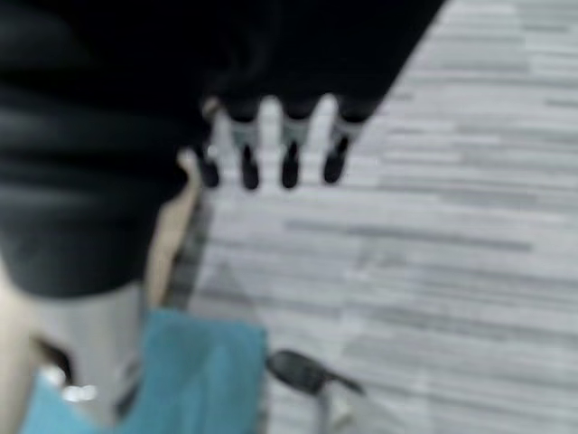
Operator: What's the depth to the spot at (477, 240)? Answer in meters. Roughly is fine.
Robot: I'd estimate 0.56 m.
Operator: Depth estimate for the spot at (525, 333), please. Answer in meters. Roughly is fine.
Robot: It's about 0.49 m away.
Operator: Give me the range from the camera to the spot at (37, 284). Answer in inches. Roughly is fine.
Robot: 3 in.
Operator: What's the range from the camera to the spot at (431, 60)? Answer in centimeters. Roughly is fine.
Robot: Maybe 72 cm.
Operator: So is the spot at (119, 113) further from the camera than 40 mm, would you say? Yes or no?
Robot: yes
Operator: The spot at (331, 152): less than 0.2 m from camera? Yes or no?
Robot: yes
